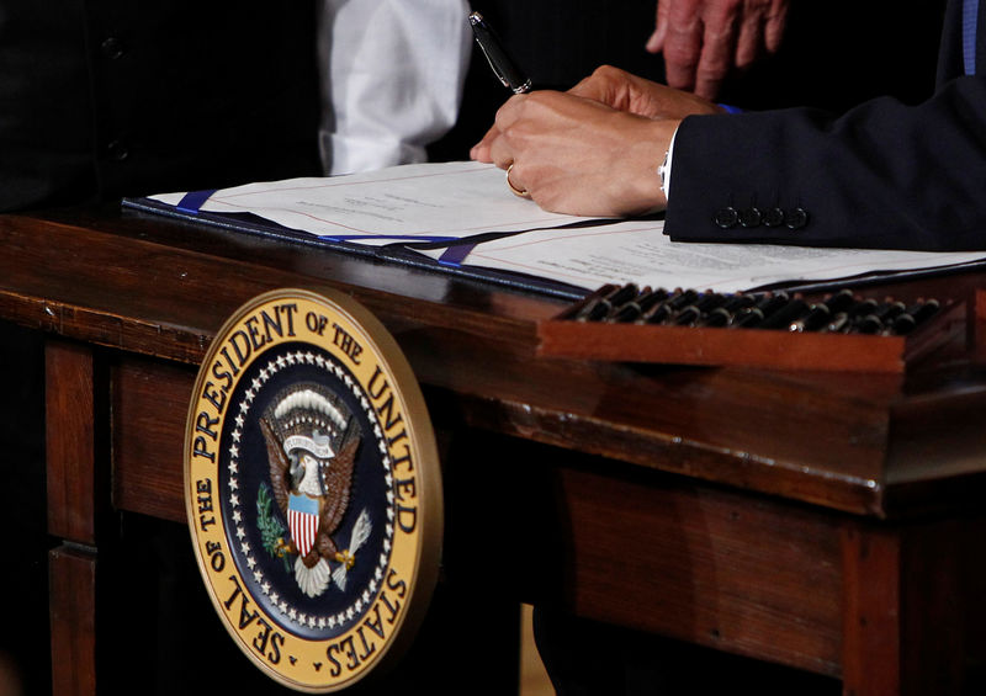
From one end to the other, the presidential seal located at x=311, y=489 is roughly 0.32 m.
Between the wooden table leg located at x=72, y=514 and the pen holder tray located at x=745, y=334, the one more in the foreground is the pen holder tray.
Measured from the camera, the presidential seal located at x=311, y=489 is 1.70 m away.
